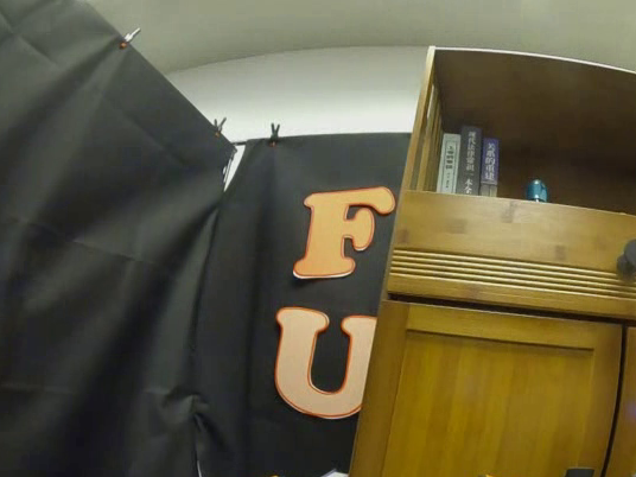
What's the camera depth reading for the shoe cabinet at pixel <578, 267>?

Approx. 34.6 centimeters

Tell me which of pixel <245, 112> and pixel <434, 458> is more distant from the lens.

Pixel <245, 112>

How much is the distance from pixel <434, 458> to the shoe cabinet at pixel <578, 267>?

Approx. 28.7 centimeters

From the camera's point of view, which is nearer: pixel <625, 142> or pixel <248, 456>?

Pixel <625, 142>

distance camera pixel <485, 88>

Approx. 70.2 centimeters

